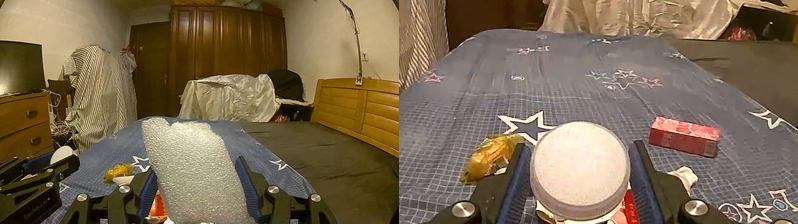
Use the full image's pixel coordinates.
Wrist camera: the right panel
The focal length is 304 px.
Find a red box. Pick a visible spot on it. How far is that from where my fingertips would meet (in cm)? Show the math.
Where the fingertips would meet: pixel (581, 160), depth ≈ 13.1 cm
Red box: pixel (684, 136), depth ≈ 49.8 cm
Forward = object depth − fingertip depth = 49.8 − 13.1 = 36.7 cm
Right of the fingertips ≈ 17.8 cm
Down from the fingertips ≈ 6.1 cm
Straight-line distance = √(forward² + right² + down²) = √(36.7² + 17.8² + 6.1²) = 41.2 cm
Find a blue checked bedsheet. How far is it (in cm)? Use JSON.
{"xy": [460, 108], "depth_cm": 58.2}
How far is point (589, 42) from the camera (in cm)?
118.3
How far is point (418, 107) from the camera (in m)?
0.564
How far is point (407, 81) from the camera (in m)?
1.310
